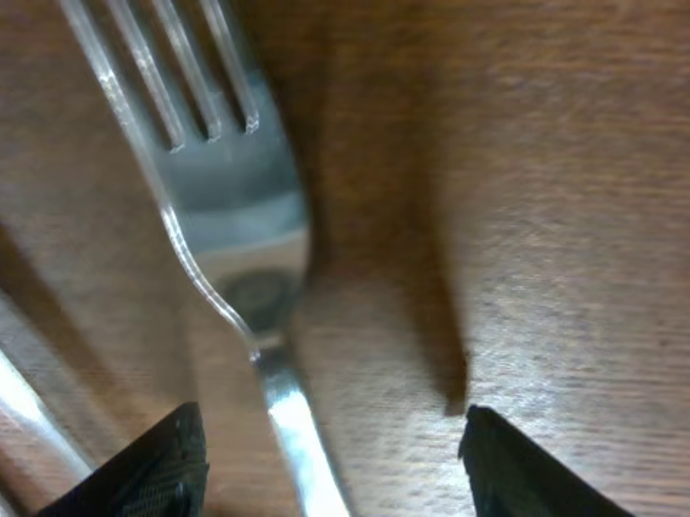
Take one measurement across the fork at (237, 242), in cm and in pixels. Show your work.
True size ≈ 2.7 cm
Endpoints: (184, 267), (305, 211)
Size in pixels = √((305 - 184)² + (267 - 211)²) = 133 px
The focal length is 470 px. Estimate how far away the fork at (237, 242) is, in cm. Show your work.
Distance from the camera = focal length · true size / size in pixels = 470 · 2.7 / 133 = 9.5 cm
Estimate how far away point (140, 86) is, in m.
0.083
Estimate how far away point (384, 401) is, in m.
0.103
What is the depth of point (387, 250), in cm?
9.1
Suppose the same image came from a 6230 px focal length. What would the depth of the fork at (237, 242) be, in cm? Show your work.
Distance from the camera = focal length · true size / size in pixels = 6230 · 2.7 / 133 = 126.5 cm
